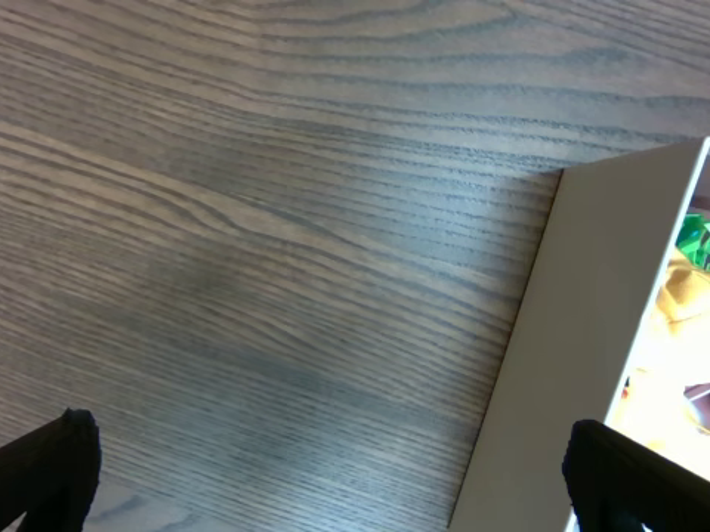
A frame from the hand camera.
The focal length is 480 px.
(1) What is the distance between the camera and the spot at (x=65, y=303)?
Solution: 0.233m
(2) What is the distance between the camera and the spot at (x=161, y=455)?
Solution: 0.241m
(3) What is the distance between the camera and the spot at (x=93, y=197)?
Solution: 0.229m
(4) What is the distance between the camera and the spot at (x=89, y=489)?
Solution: 0.089m
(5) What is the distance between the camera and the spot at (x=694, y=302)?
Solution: 0.159m
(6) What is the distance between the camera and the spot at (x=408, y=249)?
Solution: 0.233m
